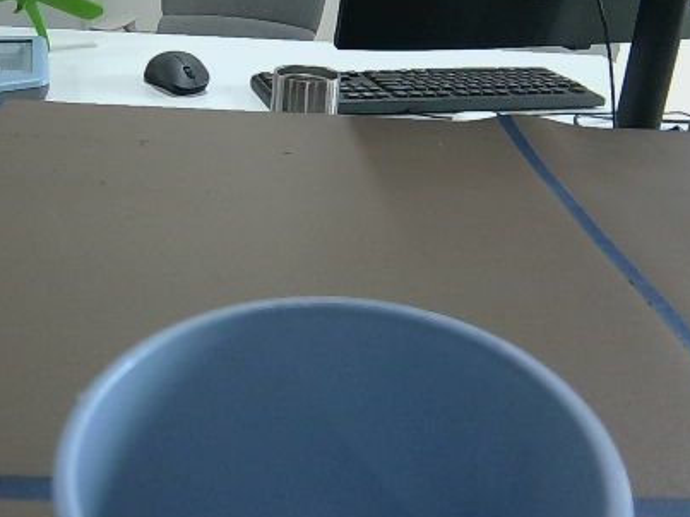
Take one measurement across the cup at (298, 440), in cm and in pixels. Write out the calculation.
Real size ≈ 9.5 cm
Opposite edges: (60, 440), (610, 440)
Size in pixels = 610 - 60 = 550 px
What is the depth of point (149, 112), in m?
0.614
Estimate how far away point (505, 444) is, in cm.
14.8
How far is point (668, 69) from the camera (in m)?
0.704
